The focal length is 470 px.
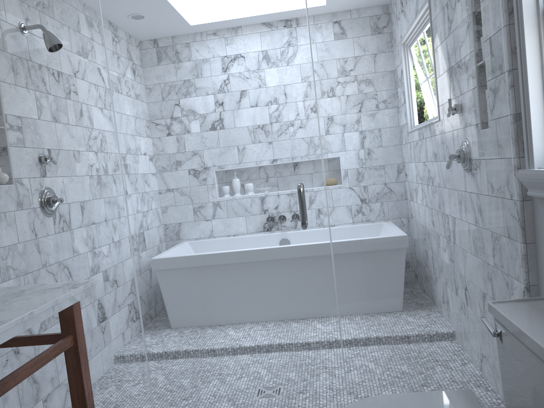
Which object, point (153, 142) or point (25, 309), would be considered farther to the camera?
point (153, 142)

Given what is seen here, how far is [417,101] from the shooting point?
1348 centimetres

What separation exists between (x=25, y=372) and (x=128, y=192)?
4303 millimetres

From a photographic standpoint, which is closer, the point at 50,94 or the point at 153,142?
the point at 50,94

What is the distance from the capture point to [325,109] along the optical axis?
20.7ft

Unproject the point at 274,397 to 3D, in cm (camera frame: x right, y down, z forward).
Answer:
(2, 155, 376)

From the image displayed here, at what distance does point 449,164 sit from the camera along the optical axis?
4.70 m

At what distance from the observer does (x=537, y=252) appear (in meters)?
1.75

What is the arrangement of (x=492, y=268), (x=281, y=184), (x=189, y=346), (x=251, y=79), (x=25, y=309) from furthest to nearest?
(x=251, y=79), (x=281, y=184), (x=189, y=346), (x=492, y=268), (x=25, y=309)

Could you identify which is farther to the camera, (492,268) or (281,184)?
(281,184)

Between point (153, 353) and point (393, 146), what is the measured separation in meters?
3.88

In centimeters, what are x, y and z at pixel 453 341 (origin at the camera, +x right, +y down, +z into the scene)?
(177, 134, 460)

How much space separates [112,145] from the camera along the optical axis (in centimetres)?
568

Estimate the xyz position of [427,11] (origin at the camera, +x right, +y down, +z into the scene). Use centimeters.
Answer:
(189, -233, 571)

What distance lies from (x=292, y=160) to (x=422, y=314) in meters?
2.45

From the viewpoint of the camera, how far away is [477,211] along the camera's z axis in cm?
446

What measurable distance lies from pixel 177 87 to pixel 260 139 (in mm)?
1440

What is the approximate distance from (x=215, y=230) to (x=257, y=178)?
0.88 m

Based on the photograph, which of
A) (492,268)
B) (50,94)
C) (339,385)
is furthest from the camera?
(50,94)

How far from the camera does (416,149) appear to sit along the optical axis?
5.71 m

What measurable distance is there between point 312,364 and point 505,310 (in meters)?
2.93

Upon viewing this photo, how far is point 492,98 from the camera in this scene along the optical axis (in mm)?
4626

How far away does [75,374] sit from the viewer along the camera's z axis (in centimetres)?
178
